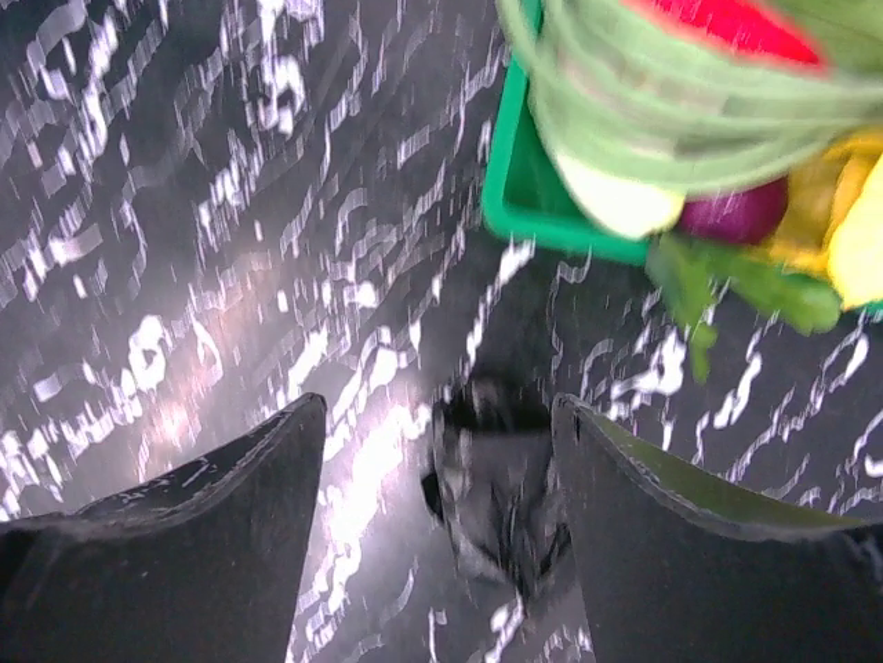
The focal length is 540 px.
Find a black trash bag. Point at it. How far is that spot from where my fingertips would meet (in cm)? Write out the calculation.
Where the fingertips would meet: at (440, 407), depth ~ 14.9 cm
Black trash bag: at (491, 491), depth ~ 33.0 cm
Forward = object depth - fingertip depth = 33.0 - 14.9 = 18.1 cm
Right of the fingertips ~ 2.9 cm
Down from the fingertips ~ 7.4 cm
Straight-line distance = sqrt(forward**2 + right**2 + down**2) = sqrt(18.1**2 + 2.9**2 + 7.4**2) = 19.8 cm
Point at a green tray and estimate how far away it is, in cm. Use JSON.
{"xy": [526, 199], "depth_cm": 34.7}
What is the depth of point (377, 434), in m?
0.366
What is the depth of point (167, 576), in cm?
6.4
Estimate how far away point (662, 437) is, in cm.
36.6
